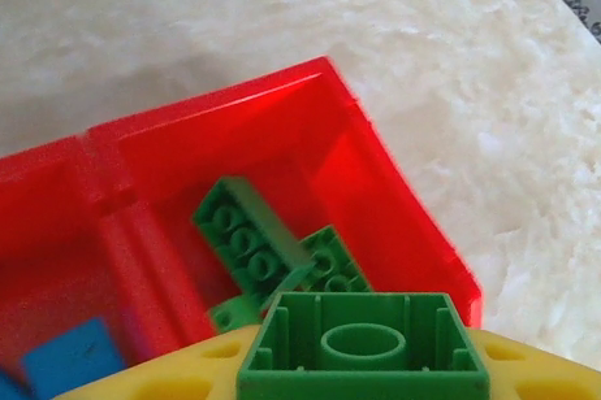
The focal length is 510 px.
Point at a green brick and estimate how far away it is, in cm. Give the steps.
Pixel: (359, 383)
Edges: (237, 383), (488, 383)
Span in pixels = 488 - 237 = 251 px
Actual span ≈ 3.2 cm
Distance from the camera = focal length * actual span / span in pixels = 510 * 3.2 / 251 = 6.5 cm
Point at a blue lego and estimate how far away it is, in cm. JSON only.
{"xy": [78, 357], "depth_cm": 20.8}
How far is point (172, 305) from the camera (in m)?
0.188
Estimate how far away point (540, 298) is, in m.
0.334
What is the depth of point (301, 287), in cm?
26.3
